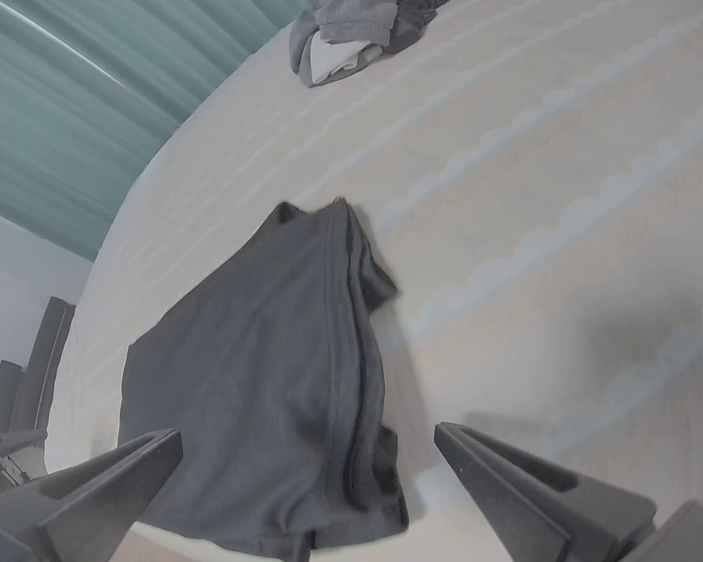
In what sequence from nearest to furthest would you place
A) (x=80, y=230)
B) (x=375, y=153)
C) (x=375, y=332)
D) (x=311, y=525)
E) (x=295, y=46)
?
(x=311, y=525), (x=375, y=332), (x=375, y=153), (x=295, y=46), (x=80, y=230)

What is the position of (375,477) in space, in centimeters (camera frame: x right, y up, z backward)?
(1.3, -8.5, -10.6)

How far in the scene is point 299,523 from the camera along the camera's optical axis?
9.7 centimetres

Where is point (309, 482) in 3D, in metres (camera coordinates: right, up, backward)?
(-0.016, -0.090, -0.105)

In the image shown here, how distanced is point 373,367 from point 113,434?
38.2 centimetres

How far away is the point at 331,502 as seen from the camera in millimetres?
98

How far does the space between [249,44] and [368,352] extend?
65.05 inches

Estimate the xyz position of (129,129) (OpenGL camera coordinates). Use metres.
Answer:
(-1.281, 0.943, -1.205)

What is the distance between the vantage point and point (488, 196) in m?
0.152

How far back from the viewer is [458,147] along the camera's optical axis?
17.7 cm

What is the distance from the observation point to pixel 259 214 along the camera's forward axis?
267mm

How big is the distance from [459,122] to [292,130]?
8.39 inches

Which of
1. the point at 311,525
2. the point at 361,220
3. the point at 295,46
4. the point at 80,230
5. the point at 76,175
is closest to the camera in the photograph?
the point at 311,525

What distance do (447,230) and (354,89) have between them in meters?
0.233

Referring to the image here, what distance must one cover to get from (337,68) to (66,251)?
9.119ft

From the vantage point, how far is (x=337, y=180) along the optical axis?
8.90 inches

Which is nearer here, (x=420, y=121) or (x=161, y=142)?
(x=420, y=121)

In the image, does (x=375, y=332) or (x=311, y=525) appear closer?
(x=311, y=525)

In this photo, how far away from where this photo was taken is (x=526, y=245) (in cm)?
13.0

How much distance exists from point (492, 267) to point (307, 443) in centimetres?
12.1

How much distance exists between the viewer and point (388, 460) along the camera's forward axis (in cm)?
11.1

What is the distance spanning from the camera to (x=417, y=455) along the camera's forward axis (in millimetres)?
113
